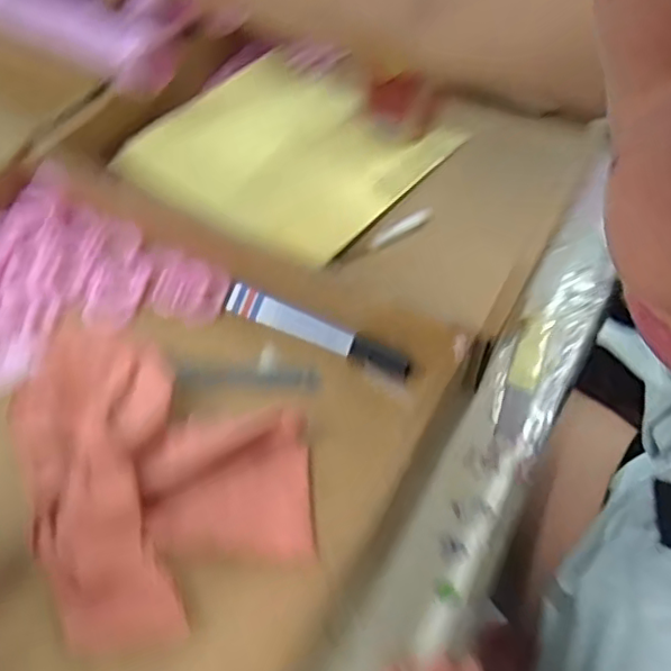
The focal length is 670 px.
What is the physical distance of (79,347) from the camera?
1.408ft

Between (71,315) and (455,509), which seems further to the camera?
(71,315)

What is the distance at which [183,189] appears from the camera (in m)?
0.545

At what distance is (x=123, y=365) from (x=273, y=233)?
6.69 inches

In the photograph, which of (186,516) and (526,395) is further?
(526,395)

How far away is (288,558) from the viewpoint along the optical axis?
1.188 ft

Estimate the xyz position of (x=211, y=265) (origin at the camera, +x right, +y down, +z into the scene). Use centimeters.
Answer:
(-8.8, -5.0, 47.9)

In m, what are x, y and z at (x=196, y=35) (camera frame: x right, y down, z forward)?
(-0.125, -0.268, 0.596)

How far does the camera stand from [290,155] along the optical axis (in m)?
0.589

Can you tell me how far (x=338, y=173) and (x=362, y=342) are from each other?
0.193 meters

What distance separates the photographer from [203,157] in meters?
0.573

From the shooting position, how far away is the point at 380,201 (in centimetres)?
53.9

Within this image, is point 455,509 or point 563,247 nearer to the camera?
point 455,509

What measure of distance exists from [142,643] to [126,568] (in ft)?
0.120

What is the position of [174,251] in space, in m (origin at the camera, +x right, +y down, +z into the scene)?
(-0.118, -0.062, 0.490)

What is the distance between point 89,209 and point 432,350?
278mm

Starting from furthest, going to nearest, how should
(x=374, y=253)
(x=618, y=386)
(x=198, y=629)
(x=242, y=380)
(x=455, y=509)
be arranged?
(x=618, y=386) → (x=374, y=253) → (x=242, y=380) → (x=455, y=509) → (x=198, y=629)

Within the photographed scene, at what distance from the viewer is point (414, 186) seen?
0.553 m

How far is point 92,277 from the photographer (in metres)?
0.484

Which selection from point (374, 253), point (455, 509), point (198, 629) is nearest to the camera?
point (198, 629)

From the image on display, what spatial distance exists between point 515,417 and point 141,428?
23.5 cm

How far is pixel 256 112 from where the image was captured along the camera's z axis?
62.3 centimetres

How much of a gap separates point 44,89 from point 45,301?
239mm
